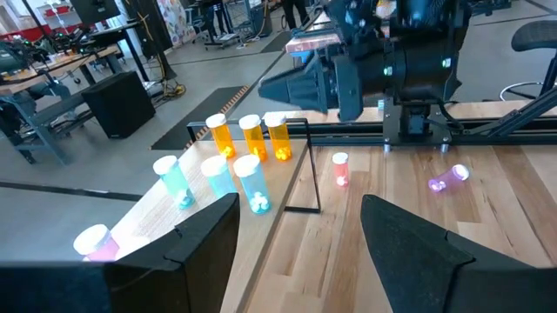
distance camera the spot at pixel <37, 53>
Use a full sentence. The estimated depth of the spot at pixel <37, 53> from the camera is 302.6 cm.
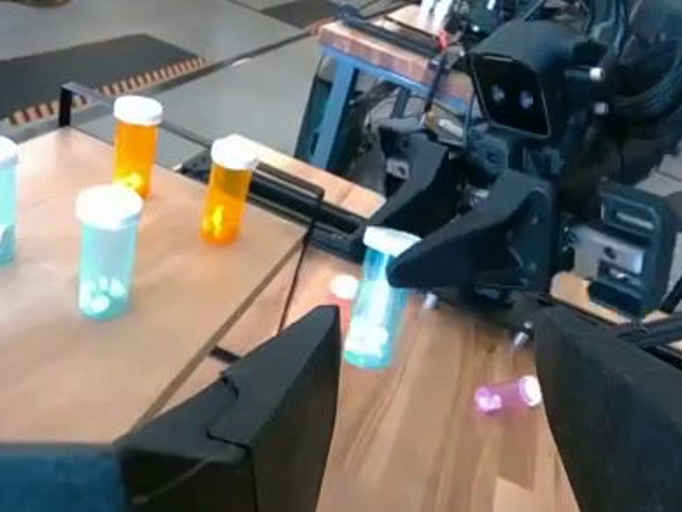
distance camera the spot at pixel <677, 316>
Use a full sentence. The estimated depth of the spot at pixel <677, 316> from the camera is 56.3 cm.
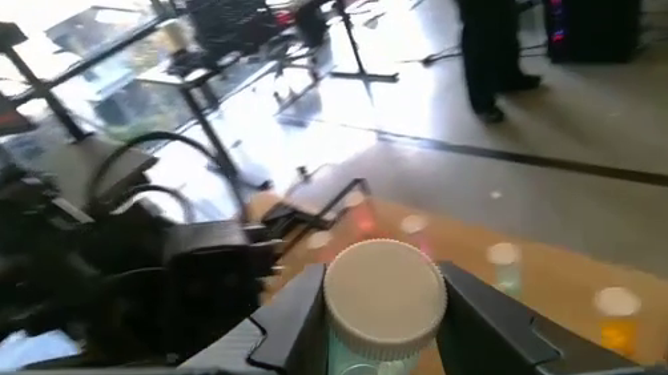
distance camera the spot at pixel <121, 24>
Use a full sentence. The estimated depth of the spot at pixel <121, 24> from the camera is 345.6 cm.
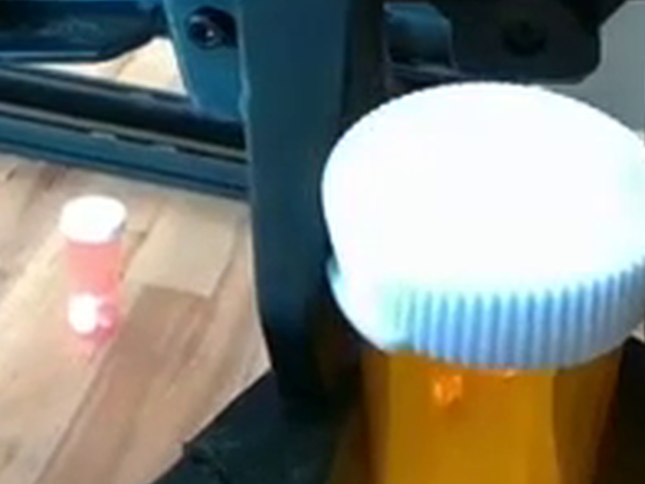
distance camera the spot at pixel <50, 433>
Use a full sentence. The estimated depth of the spot at pixel <50, 433> from the camera is 44.3 cm.
